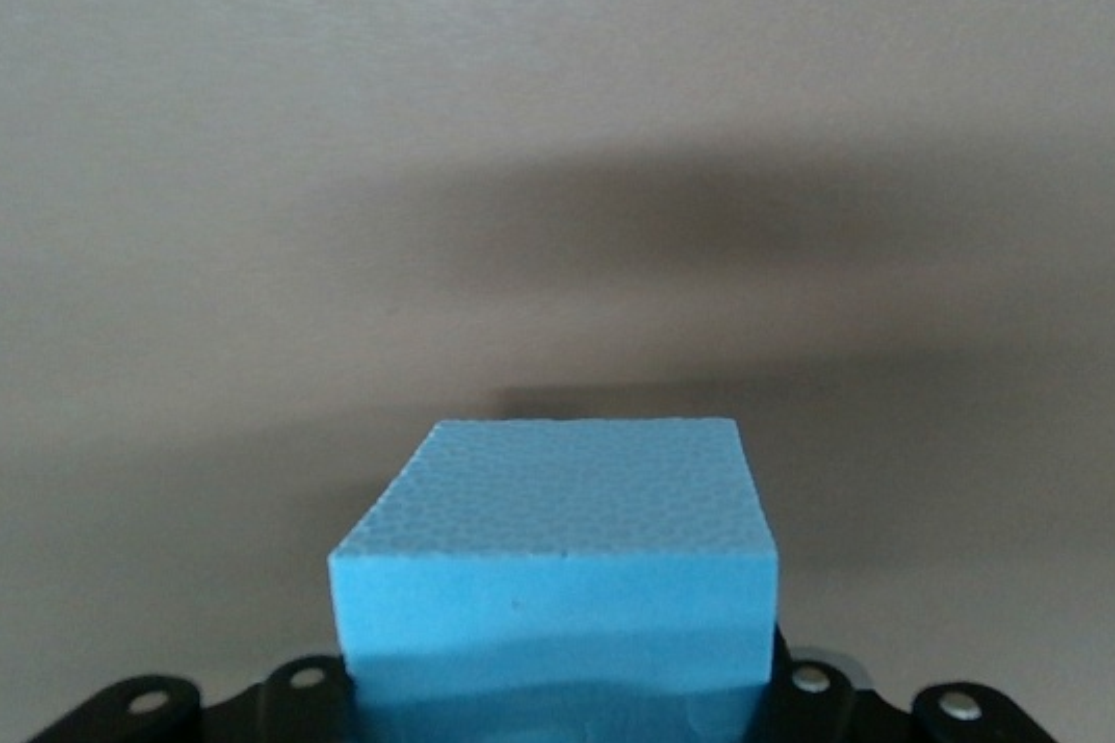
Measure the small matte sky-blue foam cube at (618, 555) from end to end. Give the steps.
Real size ≈ 5.8 cm
Edge pixels: (331, 567), (774, 549)
Size in the image = √((774 − 331)² + (567 − 549)²) = 443 px
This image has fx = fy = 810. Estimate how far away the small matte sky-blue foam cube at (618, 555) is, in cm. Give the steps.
Distance = focal length × real size / size in the image = 810 × 5.8 / 443 = 10.6 cm
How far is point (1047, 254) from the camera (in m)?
0.190
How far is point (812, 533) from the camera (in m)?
0.210
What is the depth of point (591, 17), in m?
0.169
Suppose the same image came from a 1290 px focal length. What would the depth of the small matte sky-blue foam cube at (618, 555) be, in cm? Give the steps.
Distance = focal length × real size / size in the image = 1290 × 5.8 / 443 = 16.9 cm
